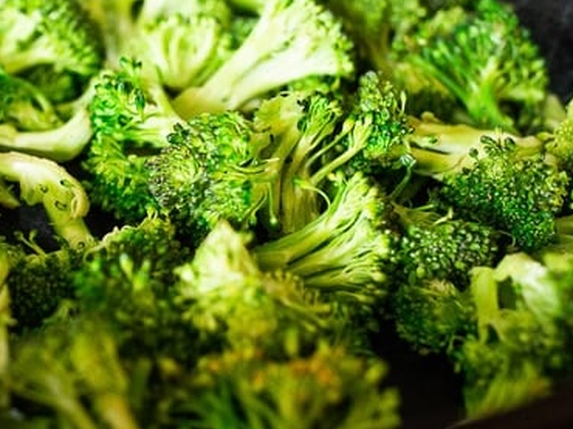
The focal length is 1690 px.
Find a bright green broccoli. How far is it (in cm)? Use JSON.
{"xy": [285, 401], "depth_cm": 34.2}
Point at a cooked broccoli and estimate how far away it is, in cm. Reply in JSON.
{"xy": [180, 197], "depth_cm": 40.4}
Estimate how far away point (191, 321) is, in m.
0.371
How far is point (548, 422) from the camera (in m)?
0.323
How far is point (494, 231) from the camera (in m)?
0.406
